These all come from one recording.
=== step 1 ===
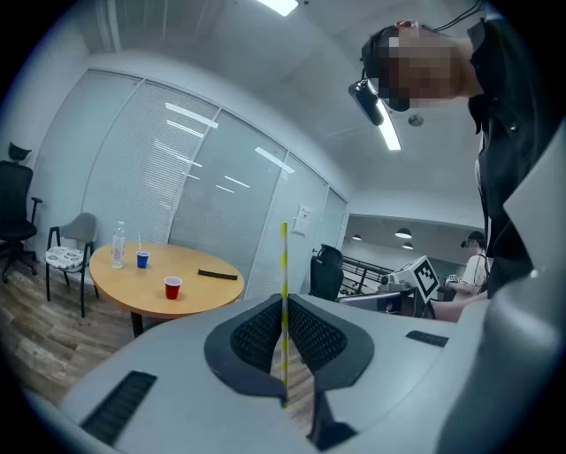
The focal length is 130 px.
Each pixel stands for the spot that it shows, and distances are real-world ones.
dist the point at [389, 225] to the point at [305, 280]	5.04 metres
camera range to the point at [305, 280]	2.49 metres
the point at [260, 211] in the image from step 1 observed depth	1.75 metres
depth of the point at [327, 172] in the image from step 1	2.47 metres
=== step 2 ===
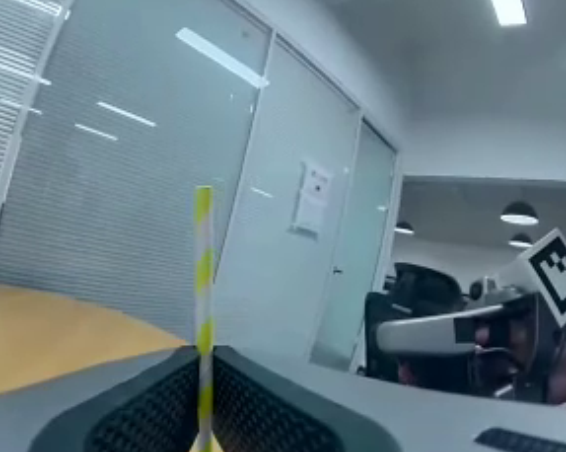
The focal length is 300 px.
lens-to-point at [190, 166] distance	1.35 metres
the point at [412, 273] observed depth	1.13 metres
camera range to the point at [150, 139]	1.18 metres
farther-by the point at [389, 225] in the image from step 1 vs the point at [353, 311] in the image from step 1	4.89 metres
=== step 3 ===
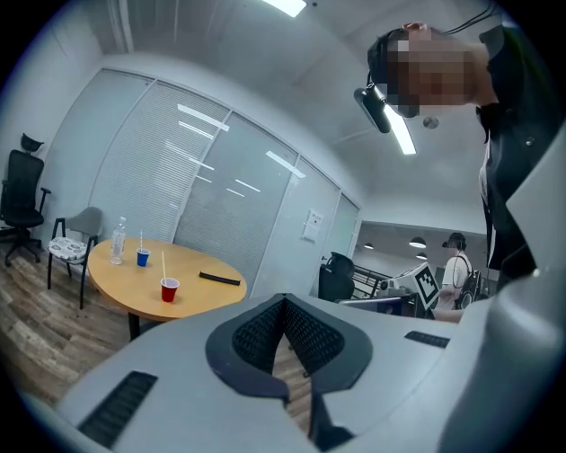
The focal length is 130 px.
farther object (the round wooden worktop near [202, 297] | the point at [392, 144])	the point at [392, 144]
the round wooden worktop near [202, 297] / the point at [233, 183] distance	1.25 metres
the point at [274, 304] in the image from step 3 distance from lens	0.10 metres
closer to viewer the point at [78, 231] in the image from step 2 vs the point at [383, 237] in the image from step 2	the point at [78, 231] in the image from step 2
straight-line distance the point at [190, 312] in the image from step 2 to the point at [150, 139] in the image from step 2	0.90 metres
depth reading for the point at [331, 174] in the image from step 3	2.29 metres
